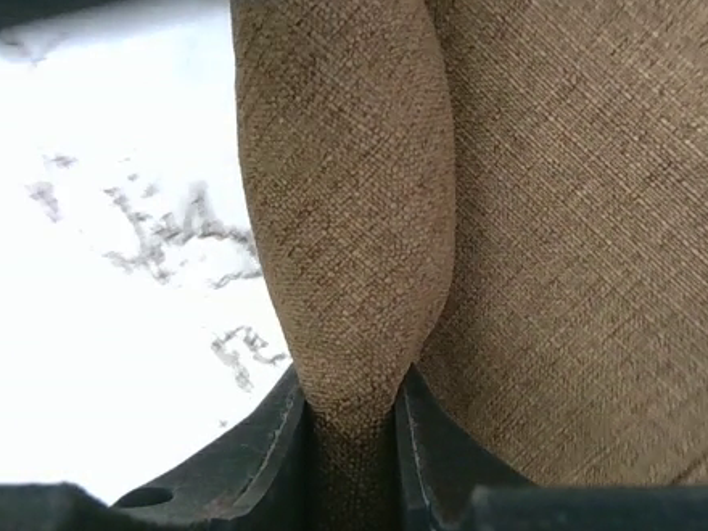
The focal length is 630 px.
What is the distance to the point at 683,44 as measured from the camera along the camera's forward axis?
0.119 metres

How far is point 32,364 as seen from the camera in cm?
20.3

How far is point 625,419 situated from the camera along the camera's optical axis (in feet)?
0.436

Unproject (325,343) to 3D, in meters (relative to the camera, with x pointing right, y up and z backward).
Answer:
(-0.005, -0.014, -0.116)

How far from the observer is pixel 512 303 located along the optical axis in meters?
0.137

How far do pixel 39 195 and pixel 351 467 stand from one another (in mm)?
131

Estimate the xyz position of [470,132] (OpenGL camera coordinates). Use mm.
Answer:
(25, 28, -135)

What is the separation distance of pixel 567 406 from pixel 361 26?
3.52 inches

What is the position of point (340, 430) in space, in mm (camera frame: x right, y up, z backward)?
(-2, -31, -116)

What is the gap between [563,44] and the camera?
0.414 ft

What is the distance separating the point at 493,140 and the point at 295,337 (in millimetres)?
59

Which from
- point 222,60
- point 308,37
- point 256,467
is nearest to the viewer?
point 256,467

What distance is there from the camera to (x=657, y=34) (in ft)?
0.393

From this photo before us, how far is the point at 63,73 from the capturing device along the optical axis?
0.179 metres

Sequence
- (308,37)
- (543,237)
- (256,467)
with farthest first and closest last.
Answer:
(543,237)
(308,37)
(256,467)

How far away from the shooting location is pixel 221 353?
174mm

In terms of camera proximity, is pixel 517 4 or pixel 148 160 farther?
pixel 148 160

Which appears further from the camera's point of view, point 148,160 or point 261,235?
point 148,160

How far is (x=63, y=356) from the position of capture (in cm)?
19.8

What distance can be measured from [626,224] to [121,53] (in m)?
0.133

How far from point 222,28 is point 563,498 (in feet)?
0.493

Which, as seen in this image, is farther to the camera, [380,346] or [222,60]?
[222,60]

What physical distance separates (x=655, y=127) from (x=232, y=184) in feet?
0.327
